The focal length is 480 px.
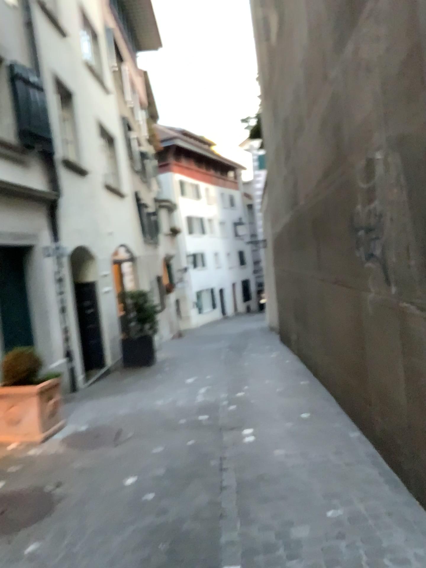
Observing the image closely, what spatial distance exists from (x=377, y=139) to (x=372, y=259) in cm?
74

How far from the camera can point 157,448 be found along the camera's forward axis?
412 cm

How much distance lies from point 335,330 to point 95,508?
2.50 m

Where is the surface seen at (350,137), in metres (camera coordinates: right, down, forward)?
(0.95, -0.97, 3.29)

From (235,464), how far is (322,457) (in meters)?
0.64

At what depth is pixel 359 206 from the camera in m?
3.22

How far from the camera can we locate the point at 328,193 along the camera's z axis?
419 centimetres

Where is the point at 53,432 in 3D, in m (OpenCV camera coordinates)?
(-1.62, 1.58, 4.88)

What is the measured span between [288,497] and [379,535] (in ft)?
2.19

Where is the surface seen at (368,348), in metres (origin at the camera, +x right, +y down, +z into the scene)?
(1.08, 0.49, 3.31)

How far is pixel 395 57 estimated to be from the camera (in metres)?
2.35

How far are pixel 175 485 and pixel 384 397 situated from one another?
154 centimetres

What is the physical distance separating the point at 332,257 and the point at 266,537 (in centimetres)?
244

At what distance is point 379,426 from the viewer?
322cm

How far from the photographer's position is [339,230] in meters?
3.92

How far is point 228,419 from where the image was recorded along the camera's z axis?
15.5 feet

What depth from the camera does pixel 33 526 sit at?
2947 millimetres

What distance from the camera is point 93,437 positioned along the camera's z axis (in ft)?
15.1
